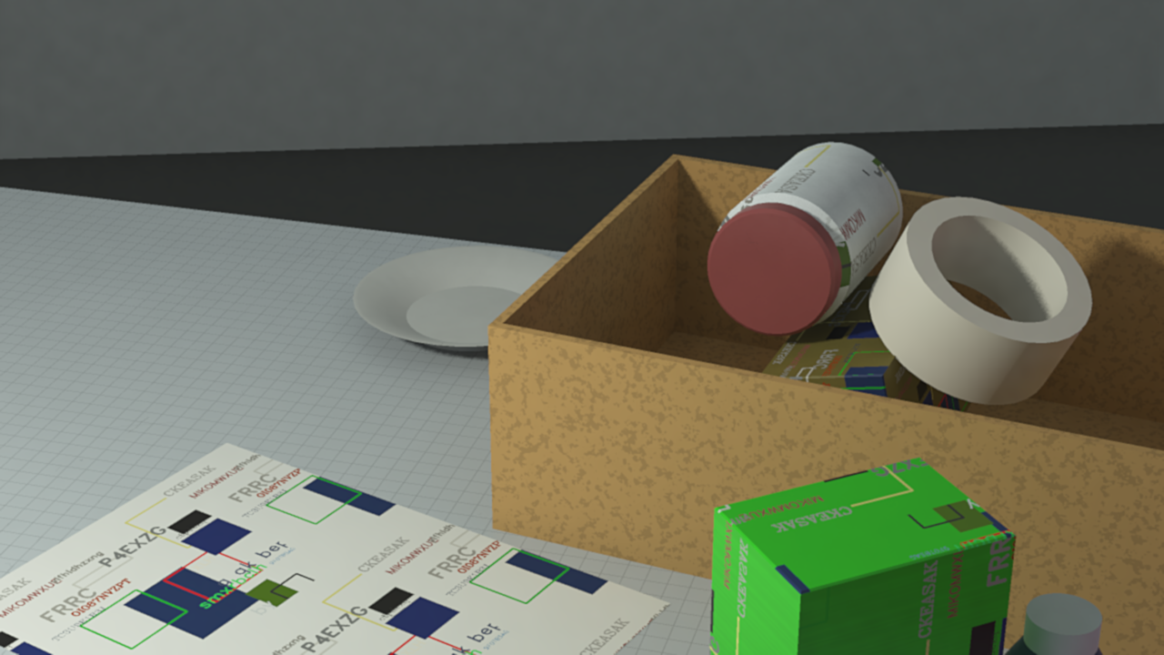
The depth at point (658, 103) is 3.58 m.
The distance from the jar at (804, 239) to point (154, 216) is 0.59 m.
The z-distance from the camera to point (814, 85) is 3.59 m.
Of the jar at (804, 239) and the plate at (447, 293), the one sitting further away is the plate.
When point (529, 437) and point (154, 216) are compared by camera distance, the farther is point (154, 216).
Looking through the camera, point (420, 599) is about 1.01 m away.
The camera is separated from point (1136, 213) by 3.30 m.
The depth of point (668, 314) is 1.26 m.
